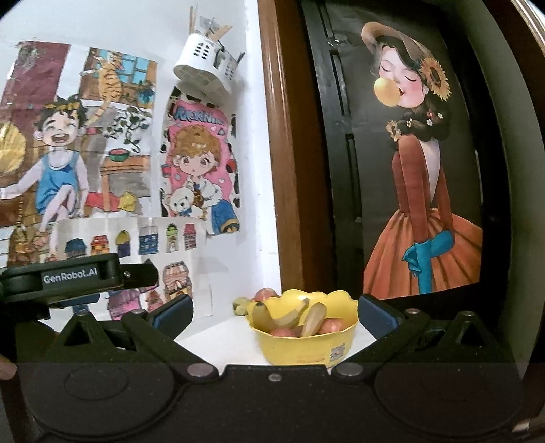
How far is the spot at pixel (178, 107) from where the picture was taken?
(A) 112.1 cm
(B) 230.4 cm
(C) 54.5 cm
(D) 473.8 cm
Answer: (C)
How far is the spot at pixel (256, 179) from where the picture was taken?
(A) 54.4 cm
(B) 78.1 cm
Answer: (B)
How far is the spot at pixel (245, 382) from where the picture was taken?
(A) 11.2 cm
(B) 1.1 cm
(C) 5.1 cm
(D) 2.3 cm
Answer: (C)
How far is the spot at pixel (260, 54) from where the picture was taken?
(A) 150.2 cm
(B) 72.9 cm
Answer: (B)
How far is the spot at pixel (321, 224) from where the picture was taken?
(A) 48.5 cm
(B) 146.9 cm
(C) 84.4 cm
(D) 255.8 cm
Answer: (C)
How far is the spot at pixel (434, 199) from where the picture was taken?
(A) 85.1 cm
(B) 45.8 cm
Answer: (A)
